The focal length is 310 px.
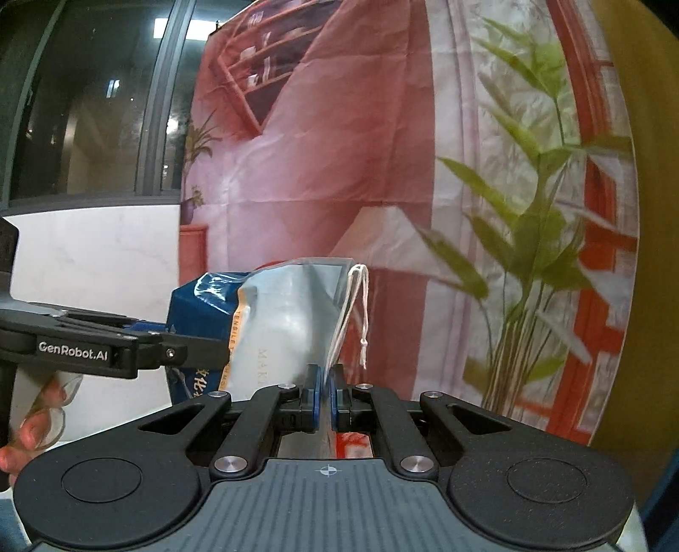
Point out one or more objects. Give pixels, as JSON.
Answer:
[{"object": "white drawstring", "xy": [343, 322]}]

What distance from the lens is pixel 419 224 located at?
0.563m

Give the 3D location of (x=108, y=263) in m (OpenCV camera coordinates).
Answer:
(-0.830, -0.126, 1.017)

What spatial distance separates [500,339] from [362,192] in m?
0.393

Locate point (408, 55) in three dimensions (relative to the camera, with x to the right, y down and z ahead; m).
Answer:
(0.179, -0.506, 0.508)

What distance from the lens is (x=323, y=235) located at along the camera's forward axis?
693 mm

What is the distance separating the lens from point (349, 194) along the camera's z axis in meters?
0.639

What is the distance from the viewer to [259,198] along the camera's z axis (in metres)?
0.793

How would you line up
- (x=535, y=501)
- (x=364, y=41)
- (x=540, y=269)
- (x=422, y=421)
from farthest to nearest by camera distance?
(x=364, y=41) → (x=540, y=269) → (x=422, y=421) → (x=535, y=501)

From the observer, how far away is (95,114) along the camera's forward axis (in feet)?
3.136

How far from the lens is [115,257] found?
1032mm

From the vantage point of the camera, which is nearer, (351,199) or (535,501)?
(535,501)

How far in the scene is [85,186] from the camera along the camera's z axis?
1001 millimetres

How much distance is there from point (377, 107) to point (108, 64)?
4.468 feet

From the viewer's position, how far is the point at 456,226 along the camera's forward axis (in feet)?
1.711

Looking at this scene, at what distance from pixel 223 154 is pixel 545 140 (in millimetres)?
844

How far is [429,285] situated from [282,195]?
414 millimetres

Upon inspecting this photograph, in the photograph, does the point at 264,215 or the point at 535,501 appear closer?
the point at 535,501
